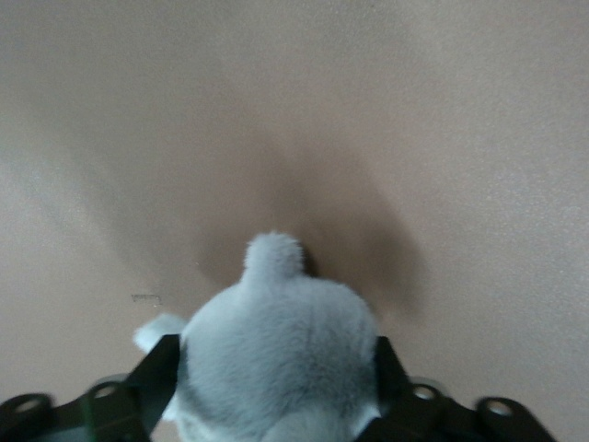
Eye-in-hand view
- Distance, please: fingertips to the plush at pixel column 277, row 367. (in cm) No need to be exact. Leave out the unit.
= 5
